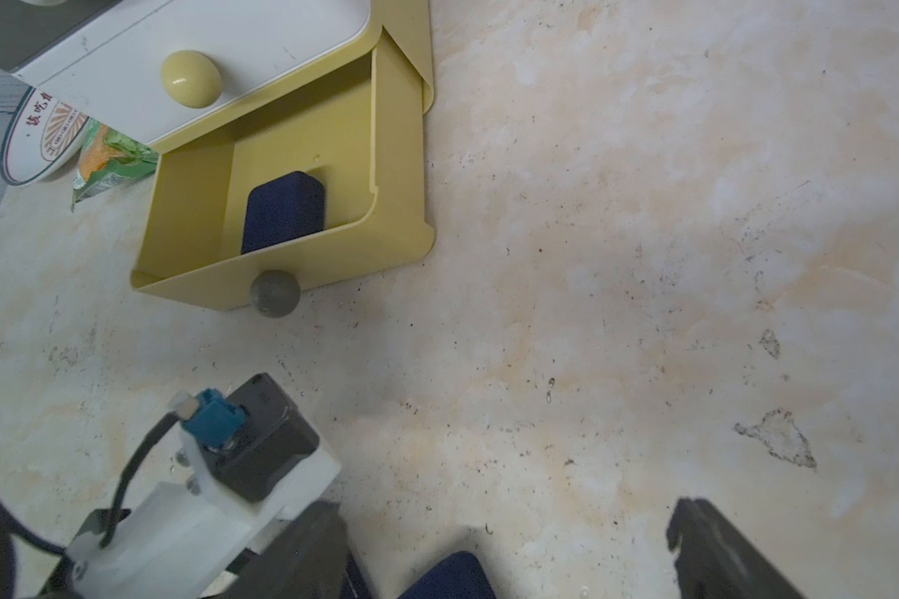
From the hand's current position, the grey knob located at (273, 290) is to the left.
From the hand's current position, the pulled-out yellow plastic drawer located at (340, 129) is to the left.
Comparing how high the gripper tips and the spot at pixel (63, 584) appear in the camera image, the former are higher.
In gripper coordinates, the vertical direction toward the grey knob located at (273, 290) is down.
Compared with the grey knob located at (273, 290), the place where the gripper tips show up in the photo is lower.
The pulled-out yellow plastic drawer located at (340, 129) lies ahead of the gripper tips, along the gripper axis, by 28 centimetres.
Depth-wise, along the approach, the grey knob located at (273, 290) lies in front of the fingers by 17 centimetres.
